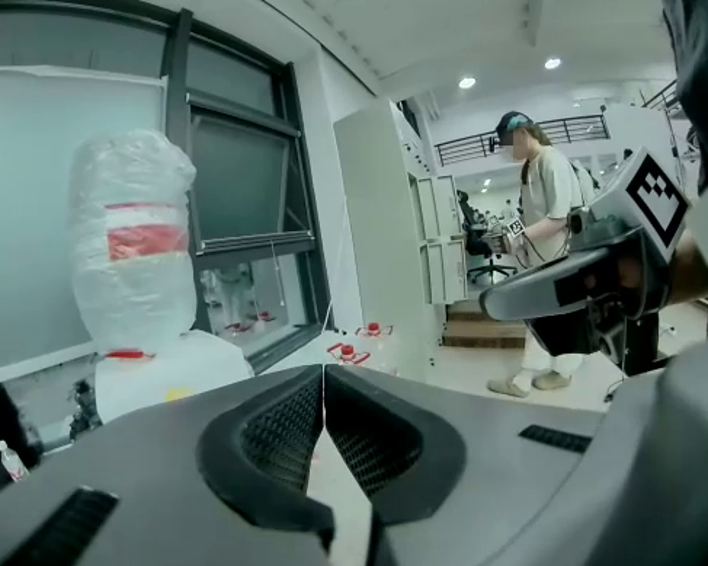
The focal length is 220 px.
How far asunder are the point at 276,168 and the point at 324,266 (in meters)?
0.883

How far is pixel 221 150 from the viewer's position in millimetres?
1056

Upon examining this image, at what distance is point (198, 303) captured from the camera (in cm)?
87.6

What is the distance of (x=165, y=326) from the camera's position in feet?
1.188

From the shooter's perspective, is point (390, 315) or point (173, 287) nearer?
point (173, 287)

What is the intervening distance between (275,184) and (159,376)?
5.092 ft

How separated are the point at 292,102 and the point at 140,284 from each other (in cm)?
197.3

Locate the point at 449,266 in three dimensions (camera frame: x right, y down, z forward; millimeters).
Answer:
(739, -113, 1654)

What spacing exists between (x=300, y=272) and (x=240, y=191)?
861 mm

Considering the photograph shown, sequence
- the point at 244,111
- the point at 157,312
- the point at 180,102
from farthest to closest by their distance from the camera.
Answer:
the point at 244,111 → the point at 180,102 → the point at 157,312

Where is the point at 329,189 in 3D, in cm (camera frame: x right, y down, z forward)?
(-17.5, -70.1, 155.0)

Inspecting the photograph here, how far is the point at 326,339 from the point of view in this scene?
1678 mm

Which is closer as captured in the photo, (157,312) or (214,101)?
(157,312)

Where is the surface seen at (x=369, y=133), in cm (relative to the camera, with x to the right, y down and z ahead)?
(13.8, -102.1, 131.6)

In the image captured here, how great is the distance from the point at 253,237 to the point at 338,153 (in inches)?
35.07

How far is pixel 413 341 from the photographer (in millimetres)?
1488

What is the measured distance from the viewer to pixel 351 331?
5.668ft

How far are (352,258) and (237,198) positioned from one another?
2.941 ft

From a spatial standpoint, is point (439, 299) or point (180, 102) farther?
point (439, 299)

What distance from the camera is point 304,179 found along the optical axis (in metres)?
1.589

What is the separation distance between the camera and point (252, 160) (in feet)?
4.197

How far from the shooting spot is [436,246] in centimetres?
164.8

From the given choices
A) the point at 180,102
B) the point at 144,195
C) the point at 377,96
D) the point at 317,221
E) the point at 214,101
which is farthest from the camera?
the point at 377,96
